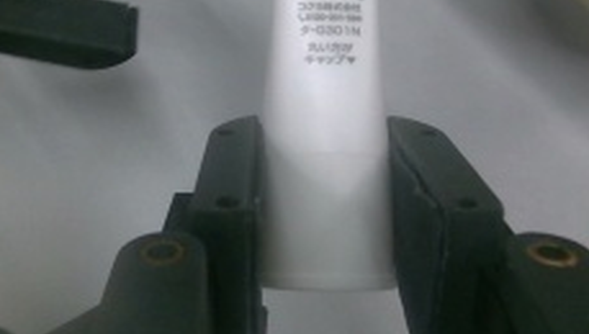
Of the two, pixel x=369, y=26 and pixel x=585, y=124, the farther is pixel x=585, y=124.
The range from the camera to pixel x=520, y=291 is six centimetres.
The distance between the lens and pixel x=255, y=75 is eighteen centimetres.
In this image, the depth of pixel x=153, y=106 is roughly eighteen centimetres.
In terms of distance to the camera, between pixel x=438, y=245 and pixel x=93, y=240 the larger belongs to pixel x=93, y=240.
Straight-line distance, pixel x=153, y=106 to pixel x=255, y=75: three centimetres.
